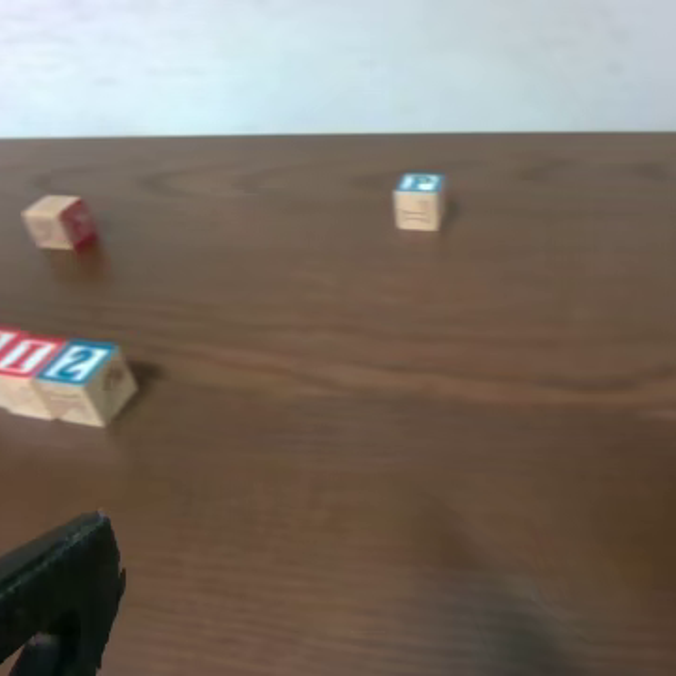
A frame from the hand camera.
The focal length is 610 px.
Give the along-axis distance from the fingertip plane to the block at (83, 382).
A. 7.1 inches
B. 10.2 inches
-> A. 7.1 inches
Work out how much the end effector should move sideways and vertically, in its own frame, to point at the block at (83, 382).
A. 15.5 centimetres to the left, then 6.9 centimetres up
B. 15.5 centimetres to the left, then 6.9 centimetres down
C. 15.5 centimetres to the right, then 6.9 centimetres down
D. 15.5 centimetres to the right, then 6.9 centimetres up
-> B. 15.5 centimetres to the left, then 6.9 centimetres down
